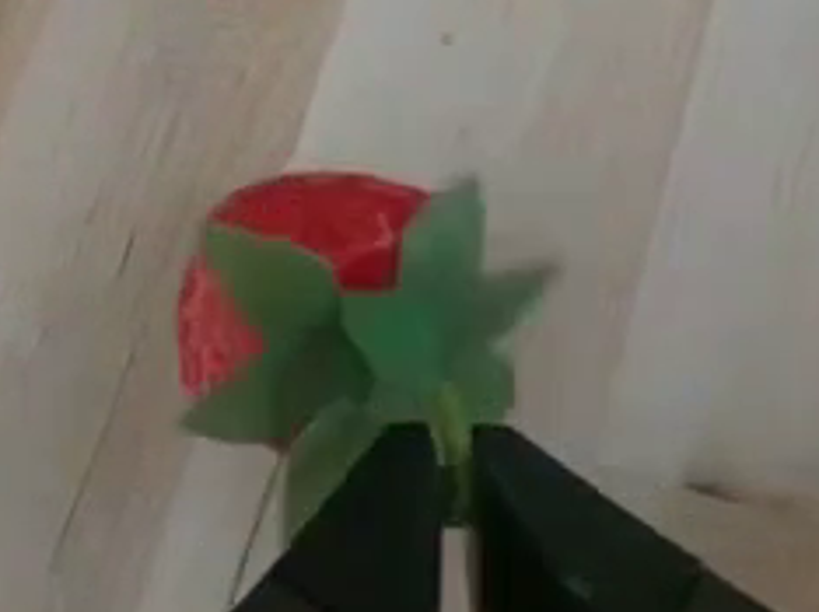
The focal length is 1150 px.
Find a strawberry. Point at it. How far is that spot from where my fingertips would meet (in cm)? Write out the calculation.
Where the fingertips would meet: pixel (481, 471), depth ~ 10.9 cm
Strawberry: pixel (348, 312), depth ~ 12.7 cm
Forward = object depth - fingertip depth = 12.7 - 10.9 = 1.8 cm
Right of the fingertips ~ -1.3 cm
Down from the fingertips ~ -1.4 cm
Straight-line distance = sqrt(forward**2 + right**2 + down**2) = sqrt(1.8**2 + (-1.3)**2 + (-1.4)**2) = 2.6 cm
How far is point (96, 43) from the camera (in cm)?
15.9
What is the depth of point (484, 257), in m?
0.13
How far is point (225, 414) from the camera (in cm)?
13.0
